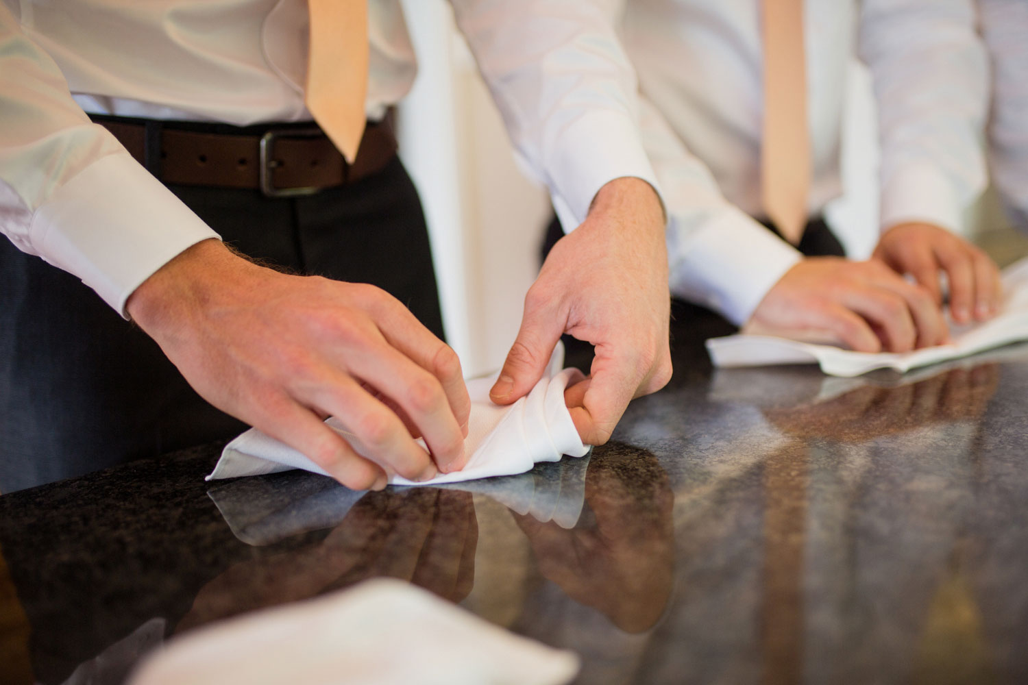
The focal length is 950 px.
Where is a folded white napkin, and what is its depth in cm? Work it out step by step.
Pixel: (484, 436)
Endpoints: (207, 477), (571, 421)
Size in pixels = √((571 − 207)² + (477 − 421)²) = 368 px
Actual size ≈ 19.1 cm
Depth = focal length × actual size / size in pixels = 950 × 19.1 / 368 = 49.3 cm
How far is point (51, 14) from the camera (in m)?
0.591
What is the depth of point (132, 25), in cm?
60.9
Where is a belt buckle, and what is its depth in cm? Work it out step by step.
Pixel: (273, 164)
Endpoints: (277, 196), (288, 129)
Size in pixels = √((288 − 277)² + (196 − 129)²) = 68 px
Actual size ≈ 4.9 cm
Depth = focal length × actual size / size in pixels = 950 × 4.9 / 68 = 68.5 cm
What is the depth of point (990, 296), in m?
0.810
